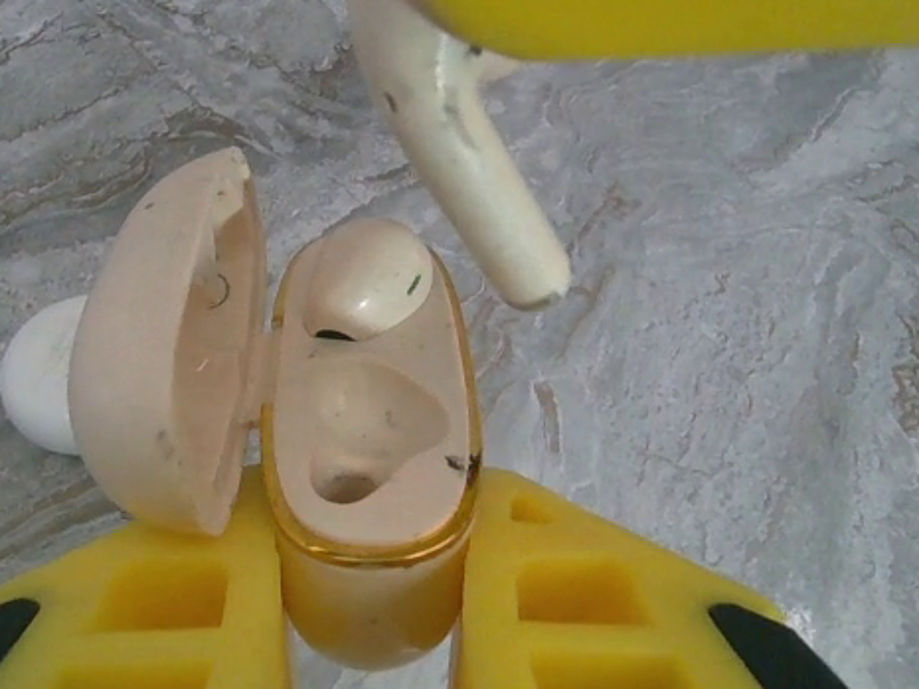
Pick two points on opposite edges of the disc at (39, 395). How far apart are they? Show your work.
Real size: about 4.0 cm
Endpoints: (37, 443), (43, 309)
Size in pixels = sqrt((43 - 37)^2 + (443 - 309)^2) = 134 px
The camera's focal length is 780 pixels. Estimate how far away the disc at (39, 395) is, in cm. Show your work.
Distance = focal length * real size / size in pixels = 780 * 4.0 / 134 = 23.3 cm
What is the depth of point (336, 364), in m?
0.081
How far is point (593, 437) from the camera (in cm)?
23.5
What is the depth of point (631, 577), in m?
0.067
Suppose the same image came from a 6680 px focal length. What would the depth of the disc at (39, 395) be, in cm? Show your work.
Distance = focal length * real size / size in pixels = 6680 * 4.0 / 134 = 199.4 cm
